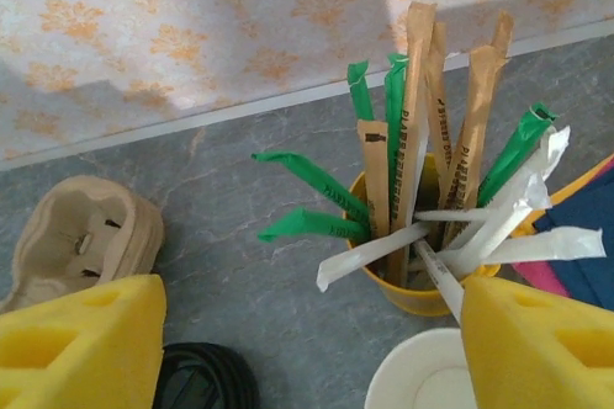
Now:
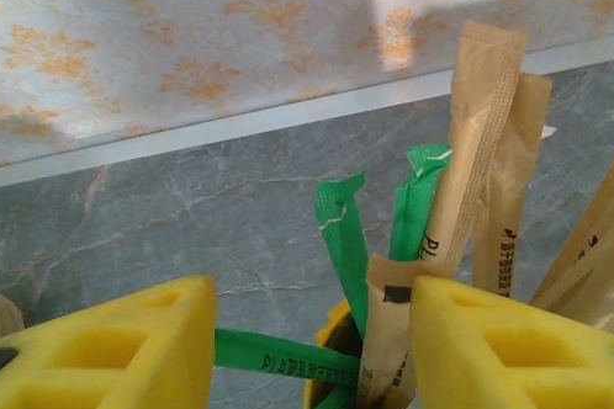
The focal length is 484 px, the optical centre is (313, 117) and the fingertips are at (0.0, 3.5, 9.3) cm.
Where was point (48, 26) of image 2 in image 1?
[182, 24]
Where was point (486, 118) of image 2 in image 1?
[422, 42]
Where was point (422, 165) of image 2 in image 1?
[395, 64]
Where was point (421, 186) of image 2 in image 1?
[396, 77]
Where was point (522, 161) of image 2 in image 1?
[438, 61]
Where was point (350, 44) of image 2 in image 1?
[373, 37]
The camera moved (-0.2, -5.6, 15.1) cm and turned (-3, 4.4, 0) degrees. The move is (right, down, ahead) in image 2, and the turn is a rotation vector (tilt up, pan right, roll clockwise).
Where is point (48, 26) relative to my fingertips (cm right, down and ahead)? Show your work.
In image 1: (182, 24)
Lens distortion: small
With the camera's turn undone = (182, 24) rotated by (3, -4.4, 0) degrees = (139, -5)
Parallax in x = 139 - 48 = 91 px
Pixels from centre = 139 - 313 = -174 px
Depth = (focal length × move right - pixels from centre × move ahead) / parallax = (484 × (-0.2) - (-174) × 15.1) / 91 = (-96.8 - (-2627.4)) / 91 = 2530.6 / 91 = 27.8 cm
Right of the camera ≈ -15.4 cm
Down from the camera ≈ -5.3 cm
From the fingertips = (right, down, depth) - fingertips = (-15.4, -5.3, 27.8) - (0.0, 3.5, 9.3) = (-15.4, -8.8, 18.5) cm
Would closing now pinch that exact spot? no
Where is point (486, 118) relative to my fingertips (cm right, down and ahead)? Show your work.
In image 1: (422, 42)
Lens distortion: small
With the camera's turn undone = (422, 42) rotated by (3, -4.4, 0) degrees = (384, 17)
Parallax in x = 384 - 486 = -102 px
Pixels from centre = 384 - 313 = 71 px
Depth = (focal length × move right - pixels from centre × move ahead) / parallax = (484 × (-0.2) - 71 × 15.1) / (-102) = (-96.8 - 1072.1) / (-102) = -1168.9 / (-102) = 11.5 cm
Right of the camera = (x - centre x) × depth / focal length = (486 - 313) × 11.5 / 484 = 4.1 cm
Down from the camera = (y - centre y) × depth / focal length = (118 - 117) × 11.5 / 484 = 0.0 cm
From the fingertips = (right, down, depth) - fingertips = (4.1, 0.0, 11.5) - (0.0, 3.5, 9.3) = (4.1, -3.5, 2.2) cm
Would closing now pinch that exact spot? no
